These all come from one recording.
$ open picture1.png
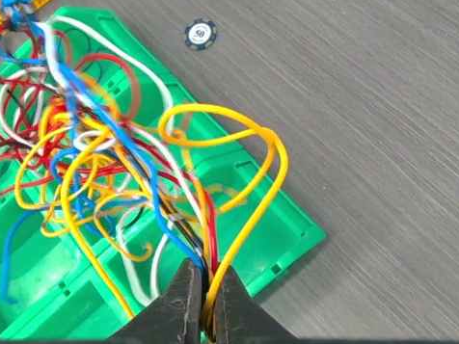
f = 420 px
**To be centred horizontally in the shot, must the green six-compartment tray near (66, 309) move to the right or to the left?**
right

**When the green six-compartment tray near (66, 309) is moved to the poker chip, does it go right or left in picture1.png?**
right

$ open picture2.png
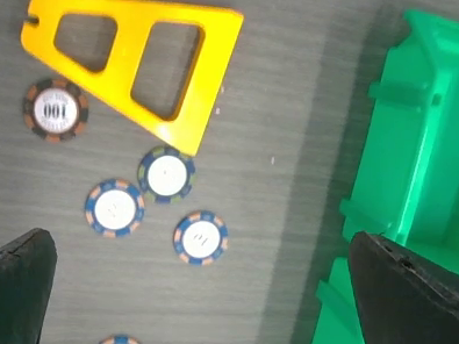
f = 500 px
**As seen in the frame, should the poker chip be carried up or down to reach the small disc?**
up

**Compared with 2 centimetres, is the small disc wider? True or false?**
true

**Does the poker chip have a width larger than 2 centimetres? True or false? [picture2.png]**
true

